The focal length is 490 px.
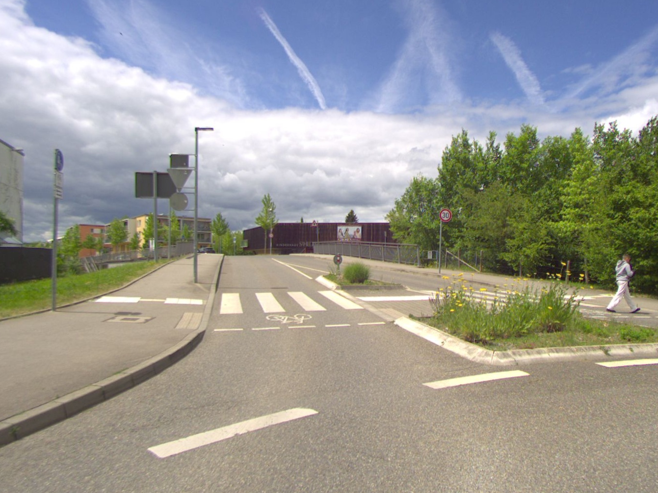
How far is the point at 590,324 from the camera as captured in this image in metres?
8.45

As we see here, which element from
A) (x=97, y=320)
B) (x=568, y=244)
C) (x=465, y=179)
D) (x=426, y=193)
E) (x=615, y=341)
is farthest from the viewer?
(x=426, y=193)

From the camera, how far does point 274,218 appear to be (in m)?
69.6

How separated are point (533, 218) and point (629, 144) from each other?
868cm

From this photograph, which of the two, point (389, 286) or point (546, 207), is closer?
point (389, 286)

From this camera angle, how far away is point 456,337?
798cm

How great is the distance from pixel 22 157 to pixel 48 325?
4443 centimetres

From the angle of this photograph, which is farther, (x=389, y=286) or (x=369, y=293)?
(x=389, y=286)

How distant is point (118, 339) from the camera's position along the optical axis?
7.49 m

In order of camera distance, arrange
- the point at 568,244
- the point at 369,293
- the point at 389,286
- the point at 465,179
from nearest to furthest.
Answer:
the point at 369,293 → the point at 389,286 → the point at 568,244 → the point at 465,179

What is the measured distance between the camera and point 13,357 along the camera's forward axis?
6.13m

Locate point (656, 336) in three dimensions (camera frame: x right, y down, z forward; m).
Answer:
(5.52, 1.46, 7.78)

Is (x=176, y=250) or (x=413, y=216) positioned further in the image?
(x=413, y=216)

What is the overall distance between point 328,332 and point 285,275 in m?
12.5

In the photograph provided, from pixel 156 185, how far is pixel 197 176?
9.39 metres

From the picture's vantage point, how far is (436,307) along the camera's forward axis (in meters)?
9.74

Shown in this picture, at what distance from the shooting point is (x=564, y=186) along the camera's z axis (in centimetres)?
2124

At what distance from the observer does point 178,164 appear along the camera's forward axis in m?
16.6

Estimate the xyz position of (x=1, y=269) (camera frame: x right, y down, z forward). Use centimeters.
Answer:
(-1546, 109, 2434)

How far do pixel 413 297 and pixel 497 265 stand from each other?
11379 millimetres

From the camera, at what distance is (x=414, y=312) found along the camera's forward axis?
11.4m

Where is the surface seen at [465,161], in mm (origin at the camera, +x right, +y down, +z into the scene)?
(9227, -5542, 32472)

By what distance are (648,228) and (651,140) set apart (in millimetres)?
16110
